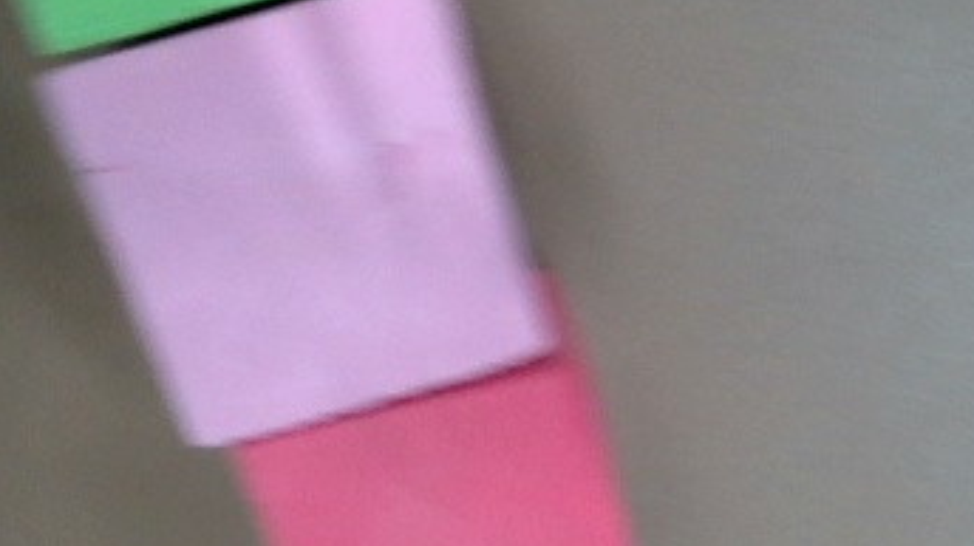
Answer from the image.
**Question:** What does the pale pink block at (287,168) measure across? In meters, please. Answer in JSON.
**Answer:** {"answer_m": 0.062}

